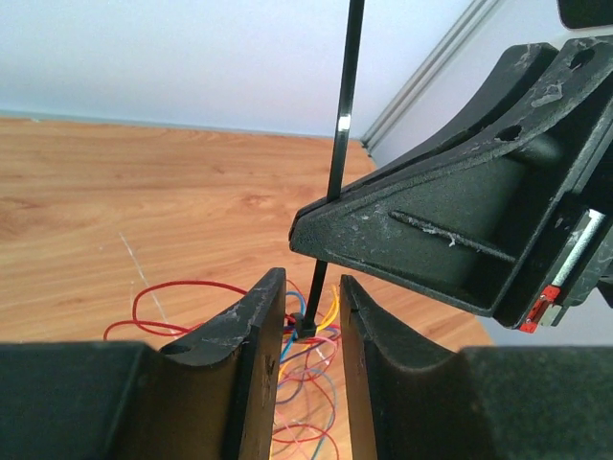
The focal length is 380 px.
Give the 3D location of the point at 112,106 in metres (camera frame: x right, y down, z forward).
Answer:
(-0.293, -0.185, 0.543)

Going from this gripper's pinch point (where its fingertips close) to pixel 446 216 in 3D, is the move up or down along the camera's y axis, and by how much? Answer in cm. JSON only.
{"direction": "up", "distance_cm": 2.5}

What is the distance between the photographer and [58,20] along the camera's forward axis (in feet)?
1.38

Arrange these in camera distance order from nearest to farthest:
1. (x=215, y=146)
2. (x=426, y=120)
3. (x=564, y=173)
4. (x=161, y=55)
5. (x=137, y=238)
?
1. (x=564, y=173)
2. (x=137, y=238)
3. (x=161, y=55)
4. (x=215, y=146)
5. (x=426, y=120)

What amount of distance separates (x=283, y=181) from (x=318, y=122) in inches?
8.61

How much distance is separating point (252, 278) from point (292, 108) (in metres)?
0.38

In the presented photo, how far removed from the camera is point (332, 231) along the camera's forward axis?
0.13 meters

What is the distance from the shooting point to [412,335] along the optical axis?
0.280 ft

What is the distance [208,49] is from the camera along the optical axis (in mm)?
537

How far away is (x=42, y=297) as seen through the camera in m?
0.36

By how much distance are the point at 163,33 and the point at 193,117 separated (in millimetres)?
159

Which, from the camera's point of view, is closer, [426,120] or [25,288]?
[25,288]

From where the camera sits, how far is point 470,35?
0.74 m

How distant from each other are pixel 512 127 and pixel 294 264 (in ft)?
1.48

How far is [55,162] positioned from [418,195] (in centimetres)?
48.0

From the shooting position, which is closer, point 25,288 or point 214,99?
point 25,288

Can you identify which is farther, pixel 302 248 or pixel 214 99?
pixel 214 99

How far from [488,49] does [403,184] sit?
2.457ft

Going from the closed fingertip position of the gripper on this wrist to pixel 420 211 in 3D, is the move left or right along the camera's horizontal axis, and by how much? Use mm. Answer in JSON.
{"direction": "right", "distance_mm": 39}

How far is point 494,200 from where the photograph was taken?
136mm

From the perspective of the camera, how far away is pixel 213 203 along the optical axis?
0.54 meters

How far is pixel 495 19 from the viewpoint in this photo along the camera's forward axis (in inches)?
27.56

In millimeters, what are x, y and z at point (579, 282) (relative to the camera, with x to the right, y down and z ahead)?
(94, 17, 129)

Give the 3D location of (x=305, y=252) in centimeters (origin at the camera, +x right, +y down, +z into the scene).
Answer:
(-0.3, 0.7, 13.1)

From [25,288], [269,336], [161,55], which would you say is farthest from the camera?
[161,55]

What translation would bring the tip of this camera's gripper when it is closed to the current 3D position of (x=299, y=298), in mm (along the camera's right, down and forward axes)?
(-17, 71, 367)

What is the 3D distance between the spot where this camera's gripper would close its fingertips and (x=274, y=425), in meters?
0.32
